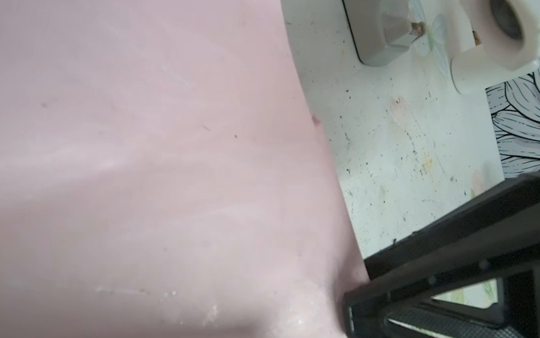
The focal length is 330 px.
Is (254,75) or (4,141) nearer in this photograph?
(4,141)

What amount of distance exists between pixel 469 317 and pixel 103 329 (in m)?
0.127

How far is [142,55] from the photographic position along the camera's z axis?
8.6 centimetres

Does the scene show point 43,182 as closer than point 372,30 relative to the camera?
Yes

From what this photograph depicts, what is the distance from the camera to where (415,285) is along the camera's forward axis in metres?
0.100

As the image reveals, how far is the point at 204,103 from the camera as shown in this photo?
9.5cm

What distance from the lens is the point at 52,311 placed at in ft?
0.214

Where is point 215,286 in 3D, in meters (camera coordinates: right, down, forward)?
(-0.014, 0.030, 0.087)

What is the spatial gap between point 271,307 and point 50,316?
5.5cm

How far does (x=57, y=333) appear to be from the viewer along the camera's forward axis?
0.214ft

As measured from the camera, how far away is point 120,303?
0.240ft

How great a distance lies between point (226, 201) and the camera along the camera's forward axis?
0.306ft

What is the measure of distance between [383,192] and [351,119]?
2.62 inches

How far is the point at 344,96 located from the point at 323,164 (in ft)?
0.539

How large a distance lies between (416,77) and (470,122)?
0.501ft

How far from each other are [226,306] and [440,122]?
0.376 meters

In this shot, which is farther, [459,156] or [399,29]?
[459,156]

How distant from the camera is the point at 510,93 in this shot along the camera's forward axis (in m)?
0.555

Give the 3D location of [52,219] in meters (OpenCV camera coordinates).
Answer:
(-0.043, 0.010, 0.068)

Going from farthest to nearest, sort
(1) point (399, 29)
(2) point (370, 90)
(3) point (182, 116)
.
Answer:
(2) point (370, 90), (1) point (399, 29), (3) point (182, 116)

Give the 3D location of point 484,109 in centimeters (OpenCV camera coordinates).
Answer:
(33.3, -8.4, 50.1)

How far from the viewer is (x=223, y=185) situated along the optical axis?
0.309 ft

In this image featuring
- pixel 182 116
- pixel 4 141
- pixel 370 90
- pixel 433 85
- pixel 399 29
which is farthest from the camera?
pixel 433 85
